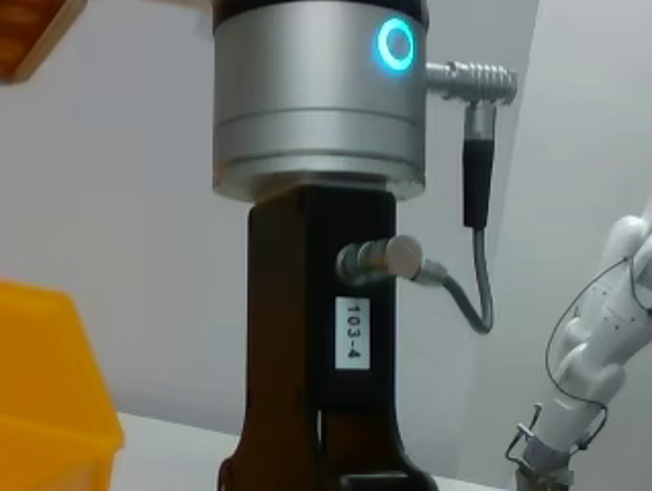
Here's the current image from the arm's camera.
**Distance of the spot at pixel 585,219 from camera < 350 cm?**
yep

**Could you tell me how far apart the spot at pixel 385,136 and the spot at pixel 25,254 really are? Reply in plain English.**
The distance from the spot at pixel 385,136 to the spot at pixel 25,254 is 56.9 cm.

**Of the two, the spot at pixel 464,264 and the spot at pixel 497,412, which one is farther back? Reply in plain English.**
Between the spot at pixel 464,264 and the spot at pixel 497,412, the greater distance from the camera belongs to the spot at pixel 497,412.

